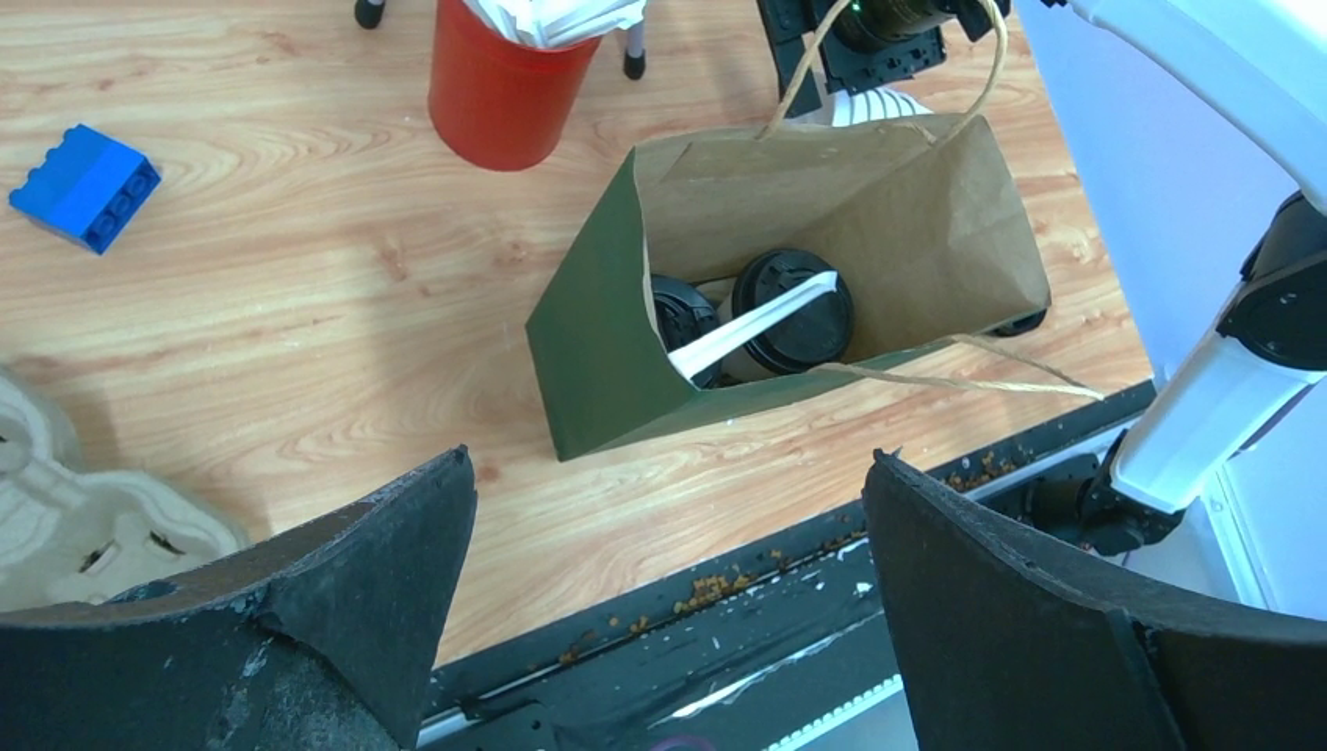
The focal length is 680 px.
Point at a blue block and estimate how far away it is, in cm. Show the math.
Position in the image: (85, 191)
Endpoints: (52, 229), (119, 142)
Size in pixels = sqrt((119 - 52)**2 + (229 - 142)**2) = 110 px
Real size ~ 6.5 cm
Depth = focal length * real size / size in pixels = 680 * 6.5 / 110 = 40.2 cm
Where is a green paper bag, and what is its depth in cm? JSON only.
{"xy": [895, 204], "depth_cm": 41.8}
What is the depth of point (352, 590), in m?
0.09
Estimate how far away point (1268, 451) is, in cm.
75.4
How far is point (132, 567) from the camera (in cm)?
37.6
